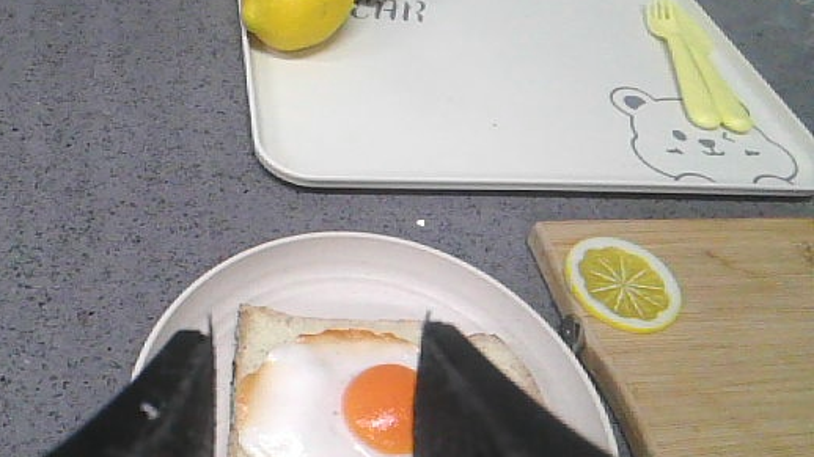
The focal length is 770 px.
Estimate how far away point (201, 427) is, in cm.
10.3
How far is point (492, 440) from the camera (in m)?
0.09
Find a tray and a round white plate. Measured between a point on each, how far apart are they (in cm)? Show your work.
Tray: at (494, 73), depth ≈ 53.3 cm
Round white plate: at (340, 274), depth ≈ 37.6 cm
Gap across the image ≈ 16.6 cm
Depth gap = 53.3 − 37.6 = 15.7 cm
Total distance = √(gap across the image² + depth gap²) = √(16.6² + 15.7²) = 22.8 cm
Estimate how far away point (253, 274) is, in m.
0.36
